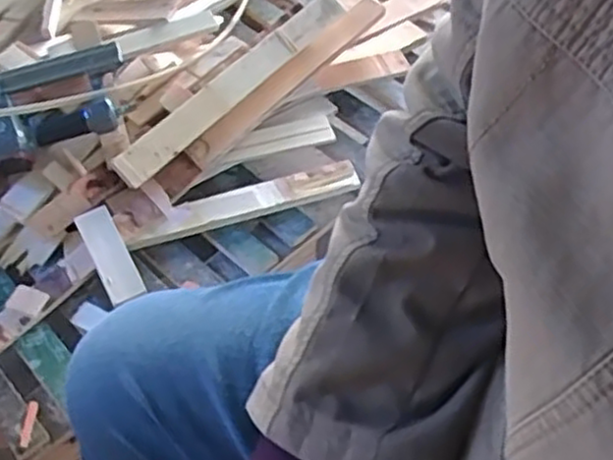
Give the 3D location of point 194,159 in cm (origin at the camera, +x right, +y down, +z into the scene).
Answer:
(-17.4, -10.9, 111.3)

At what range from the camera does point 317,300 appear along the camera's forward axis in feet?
1.409

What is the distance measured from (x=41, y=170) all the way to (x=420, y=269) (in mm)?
805

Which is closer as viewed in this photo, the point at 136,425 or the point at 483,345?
the point at 483,345

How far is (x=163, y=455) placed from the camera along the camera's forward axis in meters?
0.514

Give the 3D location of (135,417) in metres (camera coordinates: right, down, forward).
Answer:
(-0.121, 0.131, 0.514)

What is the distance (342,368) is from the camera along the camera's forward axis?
0.404 m

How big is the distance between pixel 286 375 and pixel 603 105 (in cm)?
24.5

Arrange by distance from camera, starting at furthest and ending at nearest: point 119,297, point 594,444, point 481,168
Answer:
1. point 119,297
2. point 481,168
3. point 594,444

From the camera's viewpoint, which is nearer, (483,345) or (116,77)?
(483,345)

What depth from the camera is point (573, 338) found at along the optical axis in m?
0.239

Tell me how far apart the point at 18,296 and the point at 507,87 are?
87.3cm

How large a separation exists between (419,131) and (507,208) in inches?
5.79

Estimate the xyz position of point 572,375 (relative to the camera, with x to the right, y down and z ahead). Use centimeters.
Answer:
(8.3, 4.5, 23.8)

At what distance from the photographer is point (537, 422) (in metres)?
0.247

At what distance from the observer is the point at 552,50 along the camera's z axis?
0.816ft

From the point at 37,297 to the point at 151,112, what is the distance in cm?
33.6

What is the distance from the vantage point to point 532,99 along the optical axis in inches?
10.13

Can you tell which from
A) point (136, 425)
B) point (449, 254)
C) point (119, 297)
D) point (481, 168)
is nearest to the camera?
point (481, 168)

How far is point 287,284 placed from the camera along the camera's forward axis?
545 millimetres

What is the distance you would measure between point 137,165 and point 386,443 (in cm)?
75.8

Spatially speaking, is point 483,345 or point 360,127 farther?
point 360,127

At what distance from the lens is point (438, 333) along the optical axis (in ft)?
1.326
